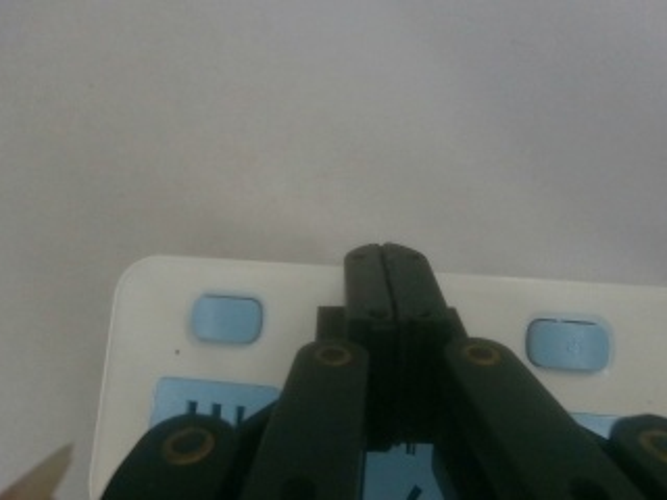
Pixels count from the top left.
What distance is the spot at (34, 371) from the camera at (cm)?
15.1 cm.
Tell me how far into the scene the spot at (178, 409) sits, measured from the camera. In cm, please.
11.5 cm.
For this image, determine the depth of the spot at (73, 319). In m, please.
0.153 m.
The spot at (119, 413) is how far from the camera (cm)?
11.7 cm.
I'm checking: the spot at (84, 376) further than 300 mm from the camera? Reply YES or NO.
NO.
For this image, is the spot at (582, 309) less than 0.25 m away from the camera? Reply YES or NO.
YES.
